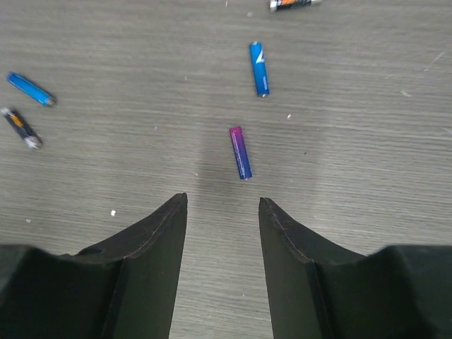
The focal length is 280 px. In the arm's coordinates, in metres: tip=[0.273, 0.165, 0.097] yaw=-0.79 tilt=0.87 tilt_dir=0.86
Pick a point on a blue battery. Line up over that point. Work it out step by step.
Blue battery: at (256, 49)
Going straight down, the gripper lands at: (232, 189)
Error right in the image ~ 0.019 m
Error up in the image ~ 0.112 m
Image right, in the arm's axes = (cos(yaw), sin(yaw)) = (cos(-0.79), sin(-0.79)) = (0.704, -0.710)
Image up, in the arm's axes = (-sin(yaw), cos(yaw)) = (0.710, 0.704)
Move = error right * image right + error up * image up = 0.019 * (0.704, -0.710) + 0.112 * (0.710, 0.704) = (0.093, 0.065) m
Target = tip + move = (0.273, 0.165) + (0.093, 0.065) = (0.366, 0.230) m
Length of the move = sqrt(0.093**2 + 0.065**2) = 0.113 m
Already lined up (within 0.02 m)? 0.113 >= 0.02, so no
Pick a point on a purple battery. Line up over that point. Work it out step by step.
Purple battery: at (236, 133)
Going straight down, the gripper lands at: (232, 189)
Error right in the image ~ 0.003 m
Error up in the image ~ 0.046 m
Image right, in the arm's axes = (cos(yaw), sin(yaw)) = (cos(-0.79), sin(-0.79)) = (0.704, -0.710)
Image up, in the arm's axes = (-sin(yaw), cos(yaw)) = (0.710, 0.704)
Move = error right * image right + error up * image up = 0.003 * (0.704, -0.710) + 0.046 * (0.710, 0.704) = (0.035, 0.030) m
Target = tip + move = (0.273, 0.165) + (0.035, 0.030) = (0.308, 0.195) m
Length of the move = sqrt(0.035**2 + 0.030**2) = 0.046 m
Already lined up (within 0.02 m)? 0.046 >= 0.02, so no
